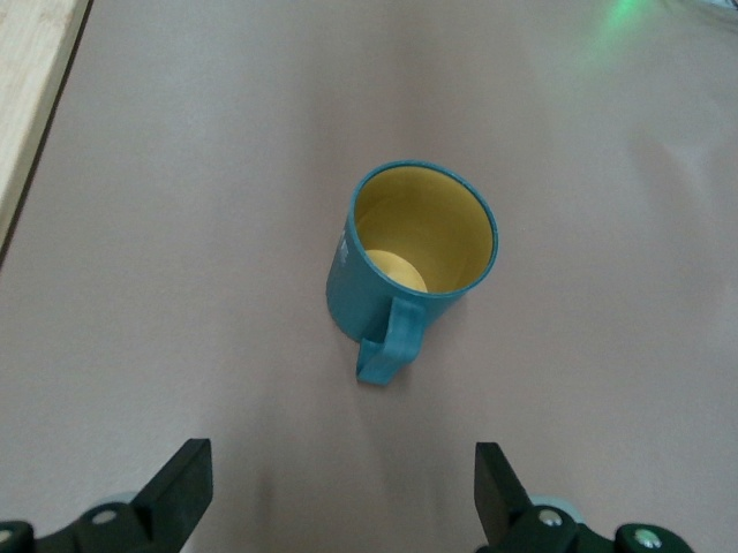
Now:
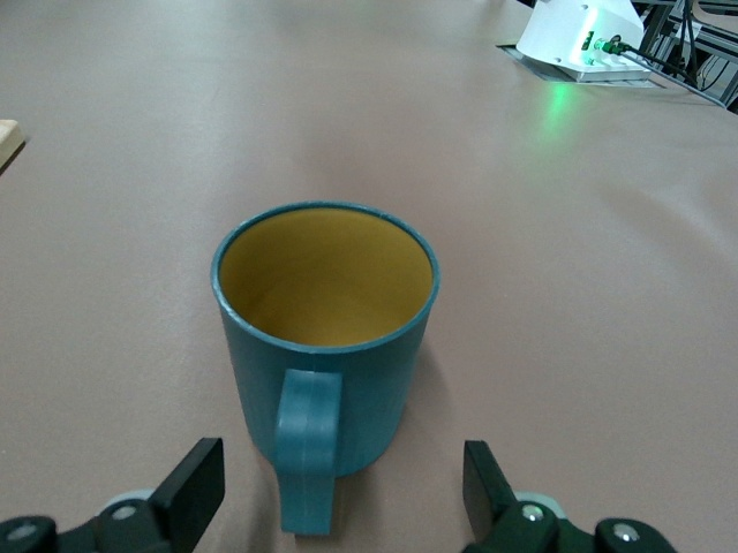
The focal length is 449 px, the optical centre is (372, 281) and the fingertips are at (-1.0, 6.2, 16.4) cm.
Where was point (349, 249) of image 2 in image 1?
[428, 196]
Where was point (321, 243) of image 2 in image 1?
[410, 188]
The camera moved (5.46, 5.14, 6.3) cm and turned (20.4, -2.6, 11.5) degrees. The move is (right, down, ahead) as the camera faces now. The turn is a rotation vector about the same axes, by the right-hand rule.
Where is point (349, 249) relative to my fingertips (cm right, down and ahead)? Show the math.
Same point in image 1: (428, 196)
Lens distortion: small
With the camera's turn undone = (428, 196) rotated by (-20.4, 2.6, -11.5) degrees = (446, 345)
Shift in x = 446 - 349 = 97 px
Pixels from centre = 446 - 372 = 74 px
Depth = (focal length * move right - pixels from centre * move ahead) / shift = (449 * 5.46 - 74 * 6.3) / 97 = (2451.54 - 466.2) / 97 = 1985.34 / 97 = 20.5 cm
Right of the camera = (x - centre x) * depth / focal length = (349 - 372) * 20.5 / 449 = -1.1 cm
Down from the camera = (y - centre y) * depth / focal length = (249 - 281) * 20.5 / 449 = -1.5 cm
From the fingertips = (right, down, depth) - fingertips = (-1.1, -1.5, 20.5) - (-1.0, 6.2, 16.4) = (-0.1, -7.7, 4.1) cm
Between the fingers? no
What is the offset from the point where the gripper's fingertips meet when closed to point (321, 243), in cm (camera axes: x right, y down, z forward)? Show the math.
Same point in image 1: (410, 188)
Lens distortion: small
With the camera's turn undone = (410, 188) rotated by (-20.4, 2.6, -11.5) degrees = (427, 341)
Shift in x = 427 - 321 = 106 px
Pixels from centre = 427 - 372 = 55 px
Depth = (focal length * move right - pixels from centre * move ahead) / shift = (449 * 5.46 - 55 * 6.3) / 106 = (2451.54 - 346.5) / 106 = 2105.04 / 106 = 19.9 cm
Right of the camera = (x - centre x) * depth / focal length = (321 - 372) * 19.9 / 449 = -2.3 cm
Down from the camera = (y - centre y) * depth / focal length = (243 - 281) * 19.9 / 449 = -1.7 cm
From the fingertips = (right, down, depth) - fingertips = (-2.3, -1.7, 19.9) - (-1.0, 6.2, 16.4) = (-1.3, -7.9, 3.5) cm
Between the fingers? no
